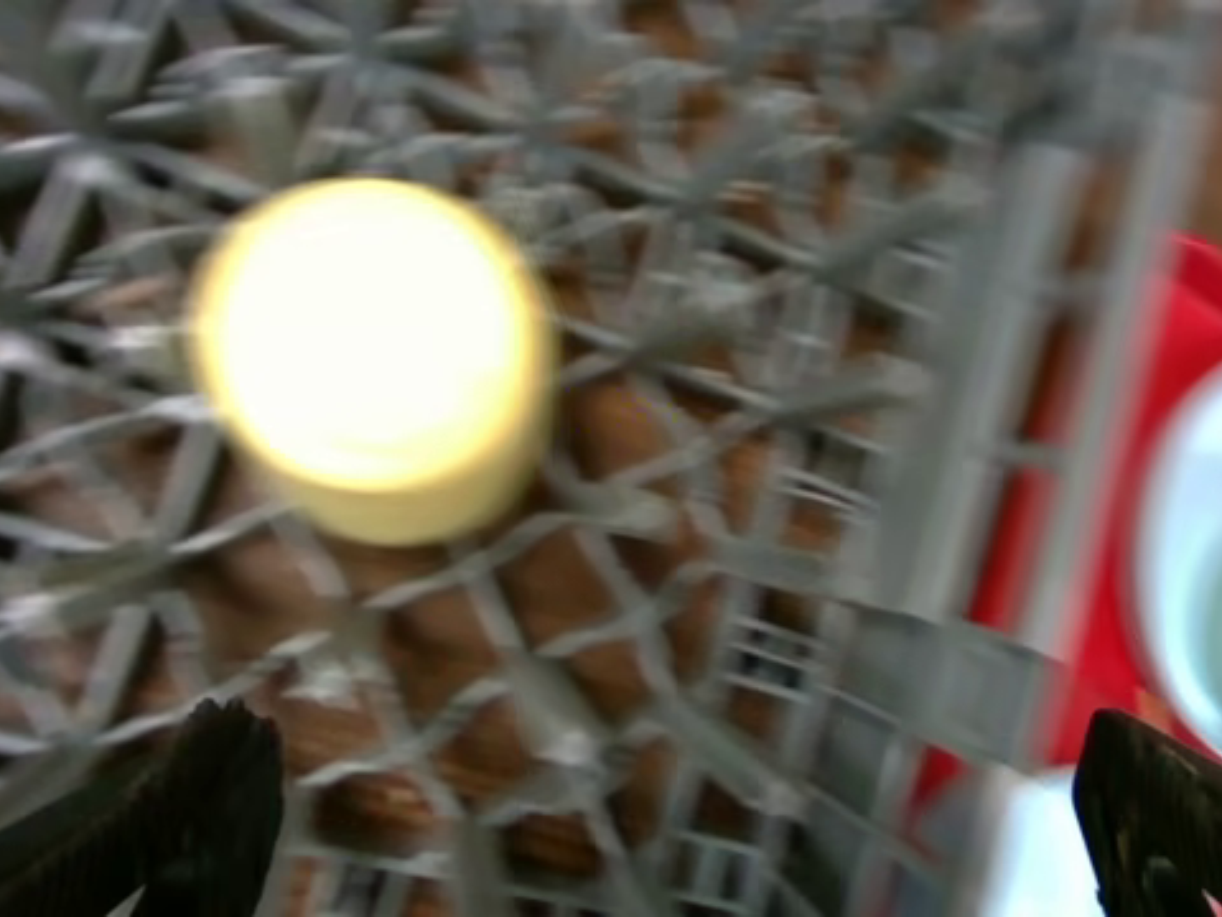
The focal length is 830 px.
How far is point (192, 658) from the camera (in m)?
0.230
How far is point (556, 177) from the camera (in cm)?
25.7
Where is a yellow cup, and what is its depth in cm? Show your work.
Pixel: (375, 360)
Endpoints: (255, 465), (513, 242)
Span in pixels = √((513 − 255)² + (465 − 242)²) = 341 px
True span ≈ 6.2 cm
Distance from the camera = focal length × true span / span in pixels = 830 × 6.2 / 341 = 15.1 cm
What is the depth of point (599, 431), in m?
0.269
